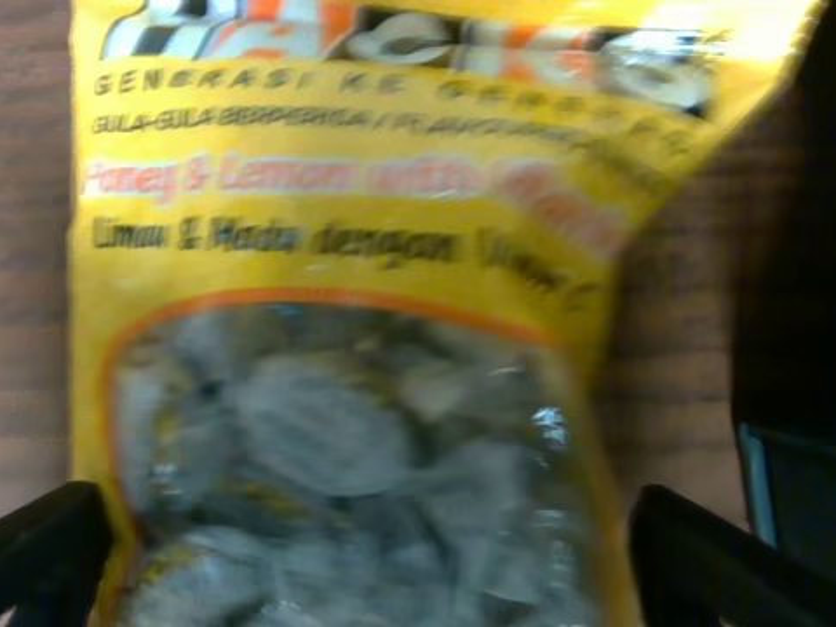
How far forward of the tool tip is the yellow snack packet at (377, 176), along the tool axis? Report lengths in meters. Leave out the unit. 0.011
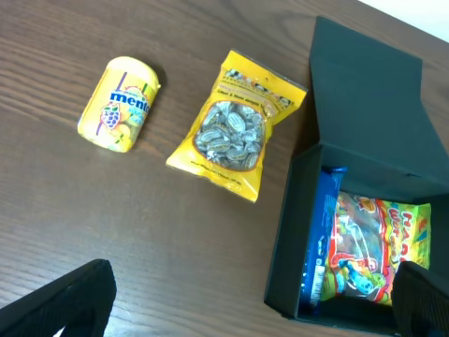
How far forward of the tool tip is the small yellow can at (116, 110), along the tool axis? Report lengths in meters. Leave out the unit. 0.223
